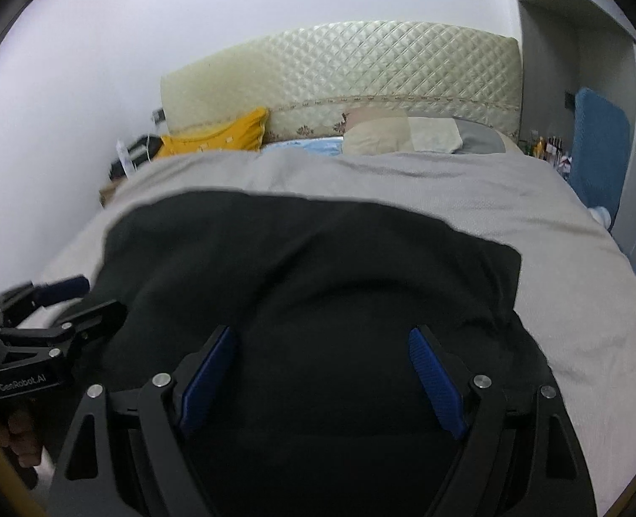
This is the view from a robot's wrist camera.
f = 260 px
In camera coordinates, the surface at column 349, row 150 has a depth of 76.9 cm.
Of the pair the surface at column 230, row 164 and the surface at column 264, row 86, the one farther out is the surface at column 264, row 86.
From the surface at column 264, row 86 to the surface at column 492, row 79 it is 98.2 cm.
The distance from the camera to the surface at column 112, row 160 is 118.9 cm.
